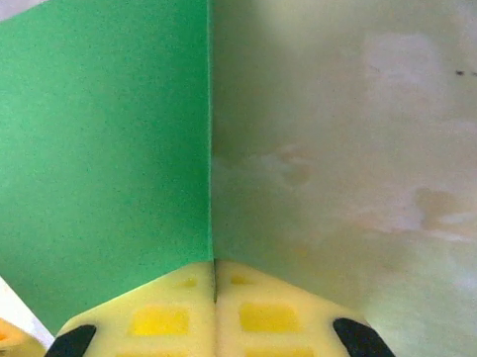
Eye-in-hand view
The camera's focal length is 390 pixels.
Prompt: For alignment with the green paper at column 55, row 130, how should the TCP move sideways and vertically in the tool frame? Report lengths in cm. Reply in plain English.
Response: Before approaching the green paper at column 55, row 130, the arm must first move 3.8 centimeters left and 3.3 centimeters up.

Prompt: Measured only along the gripper's pointing direction, how far away from the fingertips is the green paper at column 55, row 130? Report lengths in cm. Reply in plain English.
Response: Projected onto the approach axis, the distance from the fingertips to the green paper at column 55, row 130 comes to 1.4 centimeters.

